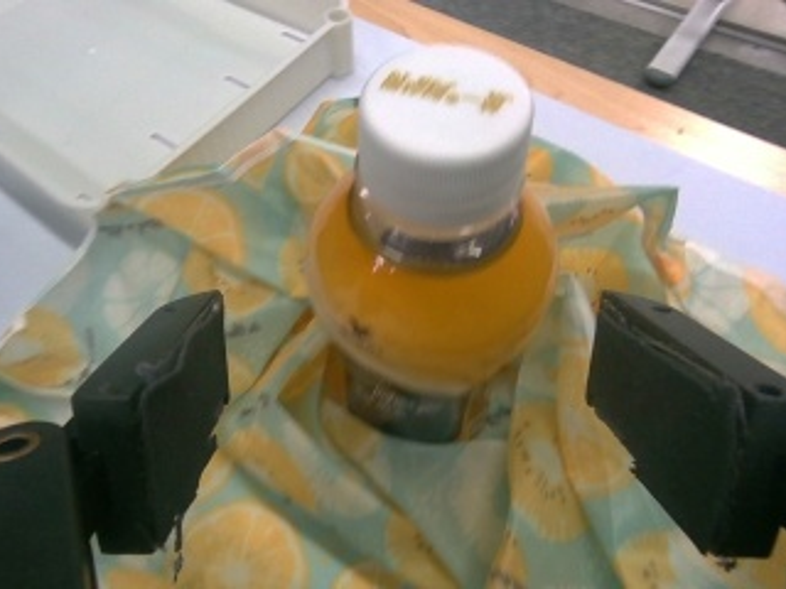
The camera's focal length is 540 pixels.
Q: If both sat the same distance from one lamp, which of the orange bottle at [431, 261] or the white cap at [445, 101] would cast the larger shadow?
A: the orange bottle
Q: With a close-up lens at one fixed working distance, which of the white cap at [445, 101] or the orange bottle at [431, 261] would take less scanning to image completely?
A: the white cap
